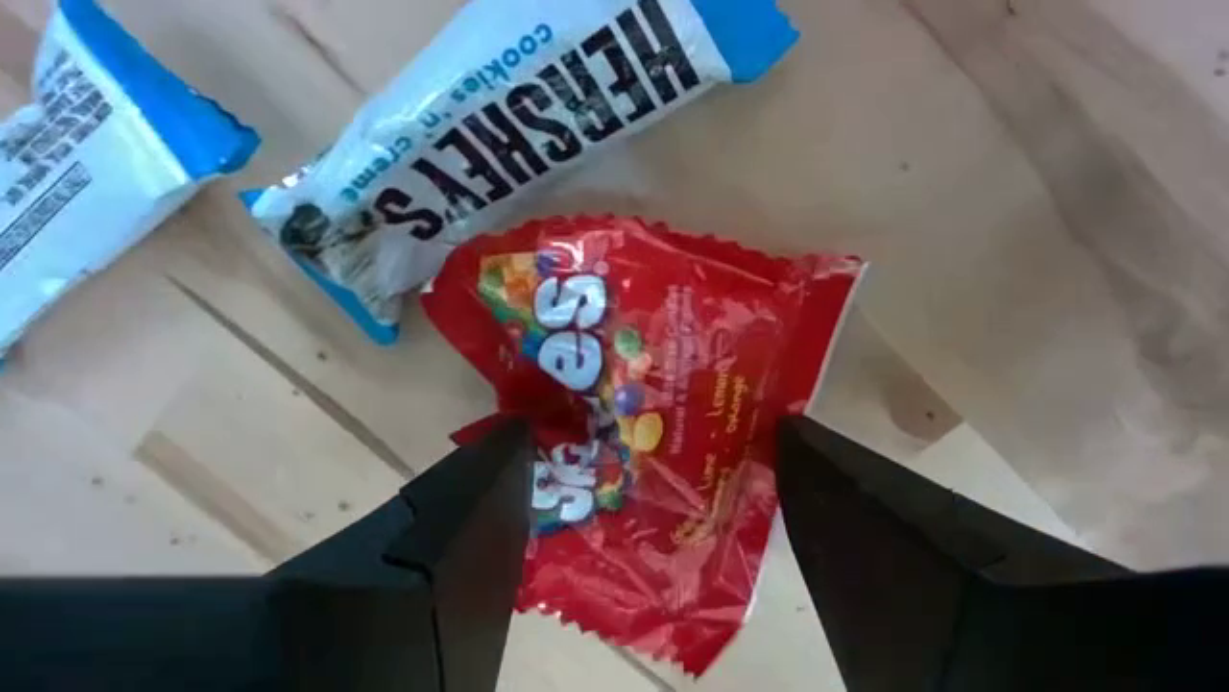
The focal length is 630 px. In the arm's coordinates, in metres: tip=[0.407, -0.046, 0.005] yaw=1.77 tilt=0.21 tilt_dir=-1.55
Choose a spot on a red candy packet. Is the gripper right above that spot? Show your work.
Red candy packet: at (642, 333)
Where the gripper would land: (671, 449)
Error right in the picture ≈ -0.004 m
Error up in the picture ≈ 0.024 m
Picture right, in the arm's axes = (cos(yaw), sin(yaw)) = (cos(1.77), sin(1.77)) = (-0.198, 0.980)
Picture up, in the arm's axes = (-sin(yaw), cos(yaw)) = (-0.980, -0.198)
Move = error right × picture right + error up × picture up = -0.004 × (-0.198, 0.980) + 0.024 × (-0.980, -0.198) = (-0.023, -0.009) m
Target = tip + move = (0.407, -0.046) + (-0.023, -0.009) = (0.384, -0.055) m
Distance to move = √((-0.023)² + (-0.009)²) = 0.025 m
Lined up (within 0.02 m)? 0.025 ≥ 0.02, so no
